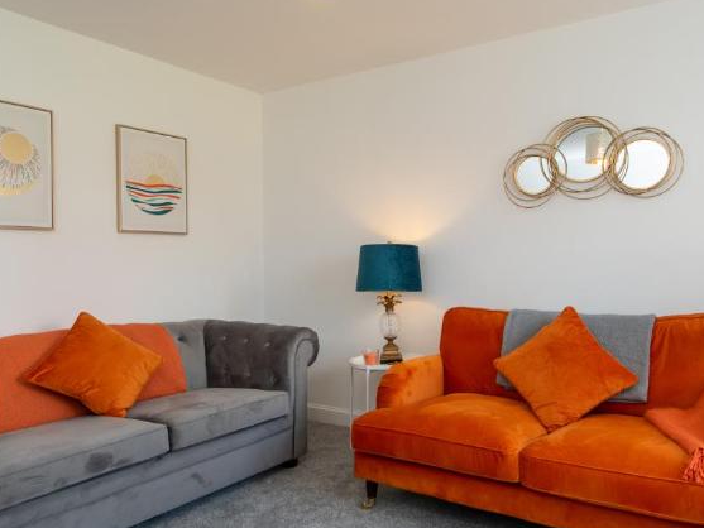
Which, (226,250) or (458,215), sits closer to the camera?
(458,215)

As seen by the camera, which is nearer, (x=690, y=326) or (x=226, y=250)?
(x=690, y=326)

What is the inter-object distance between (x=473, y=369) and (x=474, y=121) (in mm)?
1530

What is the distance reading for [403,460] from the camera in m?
2.71

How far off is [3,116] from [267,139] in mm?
1903

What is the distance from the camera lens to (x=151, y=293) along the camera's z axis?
13.0 ft

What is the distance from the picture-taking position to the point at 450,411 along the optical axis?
2689 mm

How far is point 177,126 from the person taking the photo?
4.14m

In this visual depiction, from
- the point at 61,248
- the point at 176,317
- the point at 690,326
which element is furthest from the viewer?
the point at 176,317

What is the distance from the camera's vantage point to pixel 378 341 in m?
4.14

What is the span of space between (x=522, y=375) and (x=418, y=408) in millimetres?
511

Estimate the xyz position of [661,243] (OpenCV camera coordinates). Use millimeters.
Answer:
(1607, -108, 3008)

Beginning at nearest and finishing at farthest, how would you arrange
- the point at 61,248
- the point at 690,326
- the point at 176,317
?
the point at 690,326, the point at 61,248, the point at 176,317

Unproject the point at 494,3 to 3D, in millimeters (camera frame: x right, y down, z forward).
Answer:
(744, -1343, 3056)

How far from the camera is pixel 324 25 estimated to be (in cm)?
340

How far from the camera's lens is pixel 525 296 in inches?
137

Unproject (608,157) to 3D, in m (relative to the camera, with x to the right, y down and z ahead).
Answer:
(1.40, -0.58, 3.17)

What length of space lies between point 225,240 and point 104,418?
185 centimetres

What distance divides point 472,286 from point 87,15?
2621 millimetres

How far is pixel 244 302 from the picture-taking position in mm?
4609

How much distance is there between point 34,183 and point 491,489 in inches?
110

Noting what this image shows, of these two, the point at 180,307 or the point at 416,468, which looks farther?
the point at 180,307

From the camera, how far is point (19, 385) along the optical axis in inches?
113
